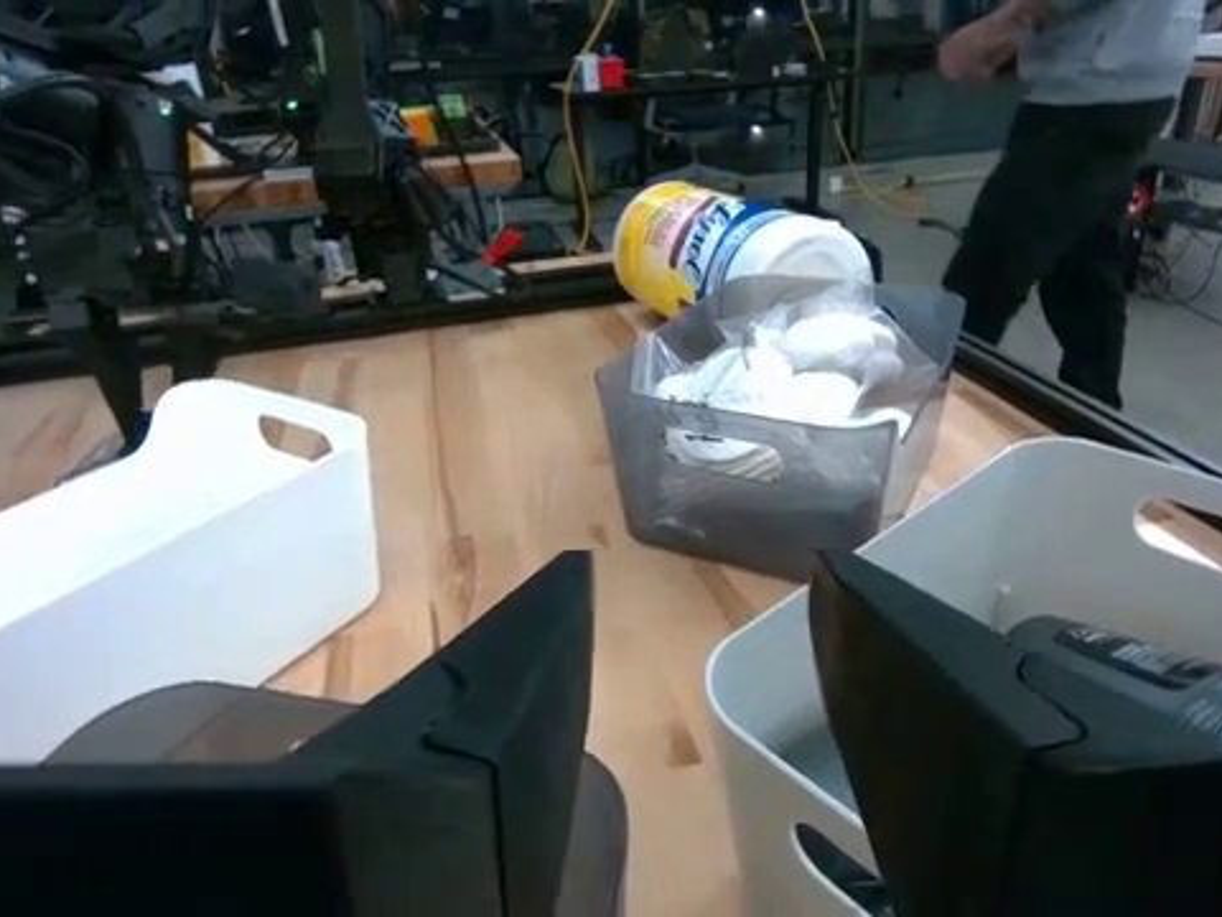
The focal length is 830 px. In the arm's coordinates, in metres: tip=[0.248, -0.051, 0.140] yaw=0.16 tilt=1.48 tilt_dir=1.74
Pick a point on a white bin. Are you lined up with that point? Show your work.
White bin: at (1027, 546)
Going straight down, the gripper lands: below the image
Gap right in the image ≈ 0.126 m
Gap up in the image ≈ 0.180 m
Image right, in the arm's axes = (cos(yaw), sin(yaw)) = (cos(0.16), sin(0.16)) = (0.987, 0.159)
Image up, in the arm's axes = (-sin(yaw), cos(yaw)) = (-0.159, 0.987)
Move = gap right * image right + gap up * image up = 0.126 * (0.987, 0.159) + 0.180 * (-0.159, 0.987) = (0.096, 0.198) m
Target = tip + move = (0.248, -0.051) + (0.096, 0.198) = (0.344, 0.147) m
Distance to move = sqrt(0.096^2 + 0.198^2) = 0.220 m
Lined up (within 0.02 m)? 0.220 >= 0.02, so no
